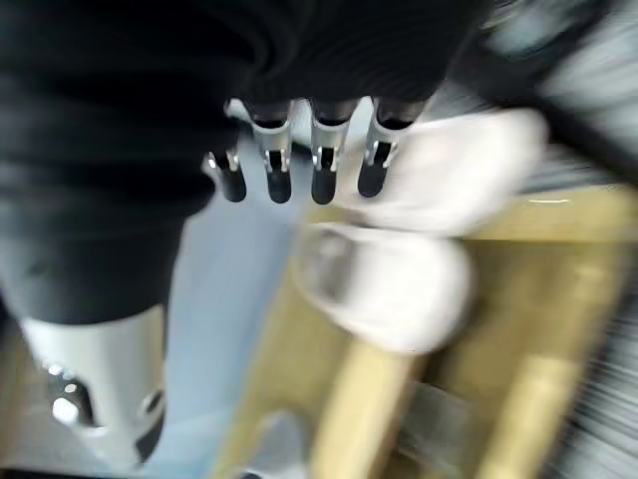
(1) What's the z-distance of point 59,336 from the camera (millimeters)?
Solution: 62 millimeters
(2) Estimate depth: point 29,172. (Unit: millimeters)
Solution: 48 millimeters
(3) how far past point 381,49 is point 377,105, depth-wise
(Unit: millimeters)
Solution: 53 millimeters
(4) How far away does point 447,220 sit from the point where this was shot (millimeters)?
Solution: 244 millimeters
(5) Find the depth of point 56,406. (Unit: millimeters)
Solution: 68 millimeters
